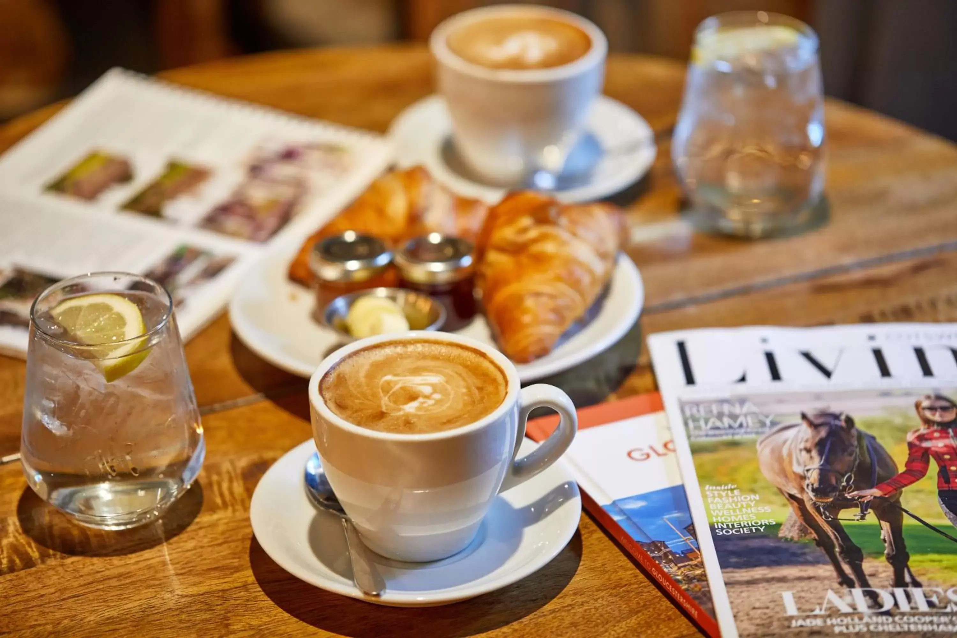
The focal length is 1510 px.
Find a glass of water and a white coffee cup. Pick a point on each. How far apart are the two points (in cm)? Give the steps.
Glass of water: at (108, 401), depth: about 69.3 cm
White coffee cup: at (432, 465), depth: about 64.4 cm
Offset across the image: about 15.2 cm
Depth offset = 69.3 - 64.4 = 4.9 cm
Straight-line distance = sqrt(offset across the image^2 + depth offset^2) = sqrt(15.2^2 + 4.9^2) = 16.0 cm
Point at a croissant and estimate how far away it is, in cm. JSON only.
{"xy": [398, 214], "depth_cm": 94.9}
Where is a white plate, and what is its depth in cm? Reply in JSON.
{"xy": [310, 340], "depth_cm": 87.4}
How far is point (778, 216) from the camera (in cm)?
99.8
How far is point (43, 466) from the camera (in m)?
0.70
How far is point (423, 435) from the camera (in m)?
0.64
